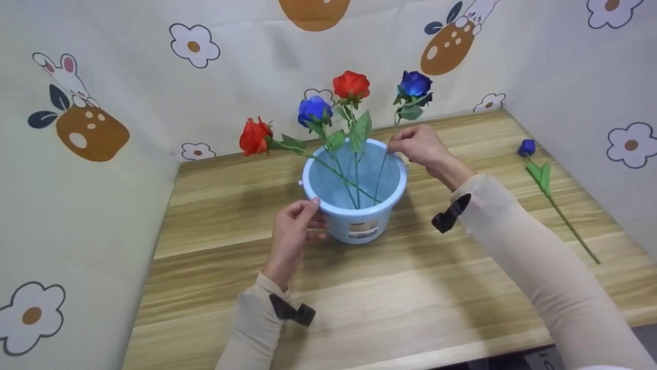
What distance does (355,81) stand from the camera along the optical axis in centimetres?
54.7

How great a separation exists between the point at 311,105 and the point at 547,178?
572 millimetres

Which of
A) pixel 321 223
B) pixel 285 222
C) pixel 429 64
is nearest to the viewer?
pixel 285 222

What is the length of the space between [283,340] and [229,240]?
253 mm

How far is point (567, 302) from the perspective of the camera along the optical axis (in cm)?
30.8

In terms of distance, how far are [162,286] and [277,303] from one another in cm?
31.4

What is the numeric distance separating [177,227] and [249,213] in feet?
0.581

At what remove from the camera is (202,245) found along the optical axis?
0.614m

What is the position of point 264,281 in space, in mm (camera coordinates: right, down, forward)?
(-103, 147, 403)

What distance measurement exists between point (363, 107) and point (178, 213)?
21.43 inches

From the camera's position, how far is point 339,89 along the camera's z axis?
55.9 centimetres

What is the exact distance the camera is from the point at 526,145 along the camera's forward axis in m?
0.683

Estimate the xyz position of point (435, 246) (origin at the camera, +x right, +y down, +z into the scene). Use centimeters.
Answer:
(21.6, 13.3, 56.3)

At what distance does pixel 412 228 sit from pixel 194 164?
2.057 feet

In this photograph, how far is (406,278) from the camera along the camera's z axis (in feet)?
1.736

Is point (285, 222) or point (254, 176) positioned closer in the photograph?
point (285, 222)

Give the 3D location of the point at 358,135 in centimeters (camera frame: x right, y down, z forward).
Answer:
(5.1, -9.5, 54.0)

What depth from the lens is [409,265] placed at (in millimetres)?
544

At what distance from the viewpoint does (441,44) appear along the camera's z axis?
60.3 cm

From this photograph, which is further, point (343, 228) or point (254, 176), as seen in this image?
point (254, 176)

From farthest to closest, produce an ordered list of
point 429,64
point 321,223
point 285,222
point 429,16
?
point 429,64 > point 429,16 > point 321,223 > point 285,222

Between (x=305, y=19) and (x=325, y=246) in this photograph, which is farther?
(x=325, y=246)

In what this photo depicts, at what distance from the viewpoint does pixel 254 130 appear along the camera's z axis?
1.600 ft
